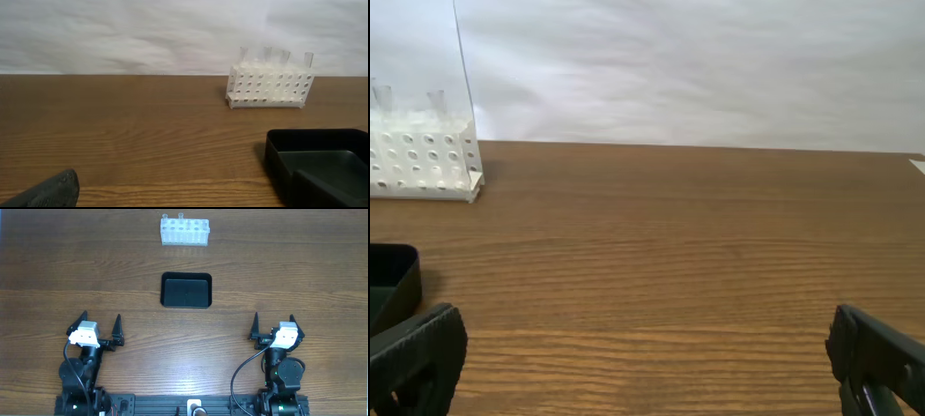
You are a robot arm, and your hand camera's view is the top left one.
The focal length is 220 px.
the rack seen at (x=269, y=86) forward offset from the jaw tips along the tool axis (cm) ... 37
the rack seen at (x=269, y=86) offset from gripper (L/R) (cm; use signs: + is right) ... 18
